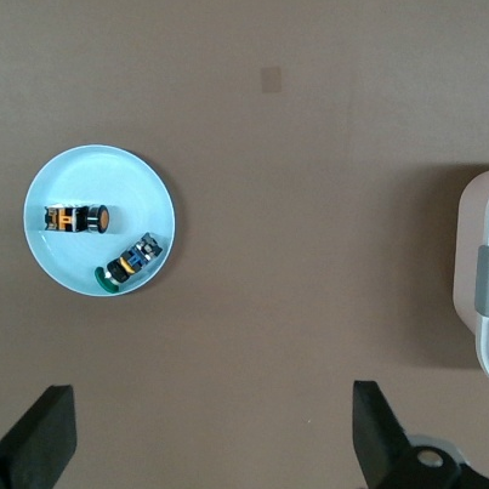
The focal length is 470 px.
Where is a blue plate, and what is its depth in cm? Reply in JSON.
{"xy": [87, 175], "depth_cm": 57.7}
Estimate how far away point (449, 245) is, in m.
0.570
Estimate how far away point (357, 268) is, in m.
0.579
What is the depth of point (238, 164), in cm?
56.9
